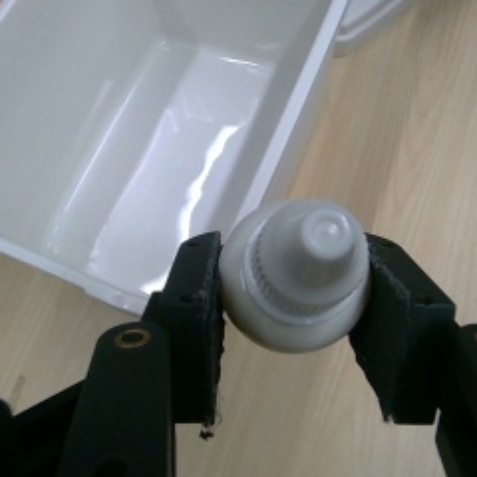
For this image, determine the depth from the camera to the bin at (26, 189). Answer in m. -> The bin at (26, 189) sits about 0.301m away.
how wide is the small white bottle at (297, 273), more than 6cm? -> No
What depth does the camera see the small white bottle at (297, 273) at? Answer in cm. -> About 7.9cm.
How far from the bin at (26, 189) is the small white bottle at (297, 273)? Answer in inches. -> About 11.0in, straight-line.
